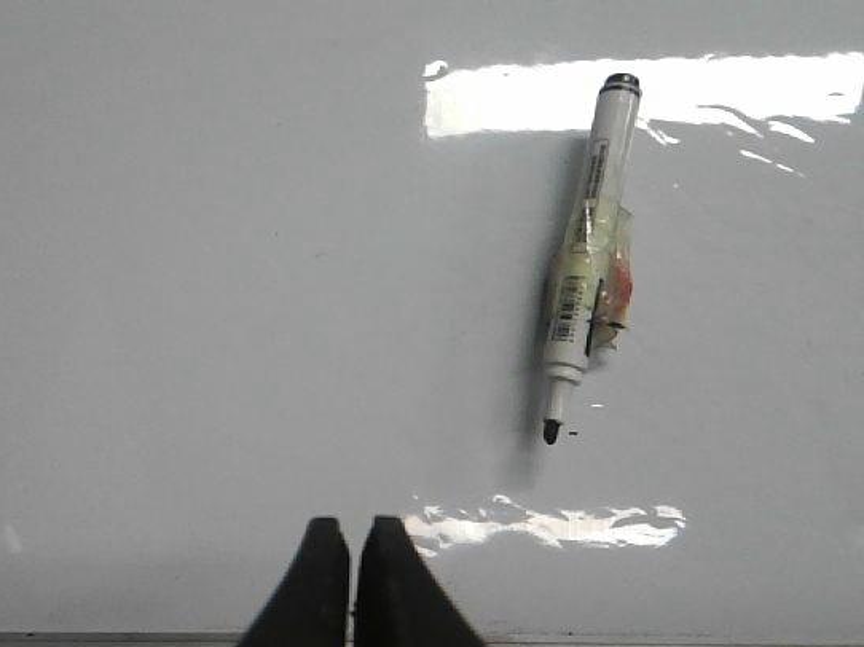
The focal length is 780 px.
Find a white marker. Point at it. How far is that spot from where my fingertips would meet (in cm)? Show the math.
Where the fingertips would meet: at (352, 574), depth ≈ 11.6 cm
White marker: at (581, 279), depth ≈ 26.4 cm
Forward = object depth - fingertip depth = 26.4 - 11.6 = 14.8 cm
Right of the fingertips ≈ 7.6 cm
Down from the fingertips ≈ -5.7 cm
Total distance = √(forward² + right² + down²) = √(14.8² + 7.6² + (-5.7)²) = 17.6 cm
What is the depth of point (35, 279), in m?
0.288
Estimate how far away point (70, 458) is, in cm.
27.0
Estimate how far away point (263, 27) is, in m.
0.321
